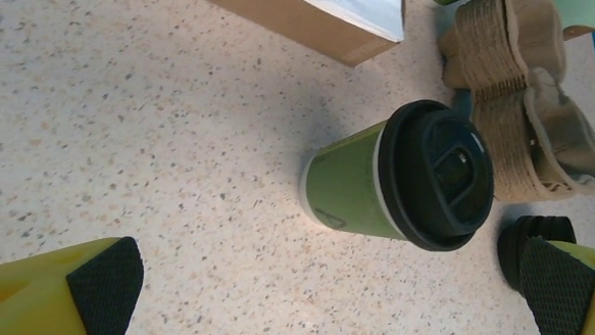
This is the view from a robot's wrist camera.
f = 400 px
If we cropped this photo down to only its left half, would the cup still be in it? no
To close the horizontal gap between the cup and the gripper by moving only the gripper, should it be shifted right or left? right
